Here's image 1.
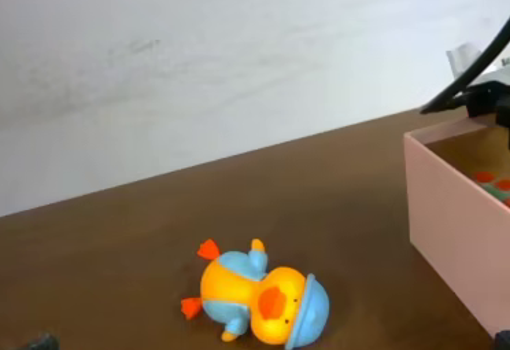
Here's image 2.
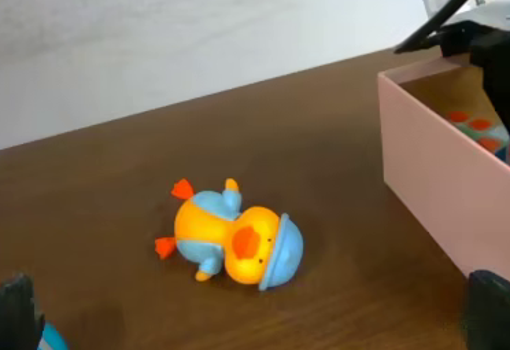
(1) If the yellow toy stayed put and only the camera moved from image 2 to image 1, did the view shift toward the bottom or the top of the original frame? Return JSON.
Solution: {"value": "the top"}
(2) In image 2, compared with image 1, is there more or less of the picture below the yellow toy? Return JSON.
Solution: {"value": "more"}
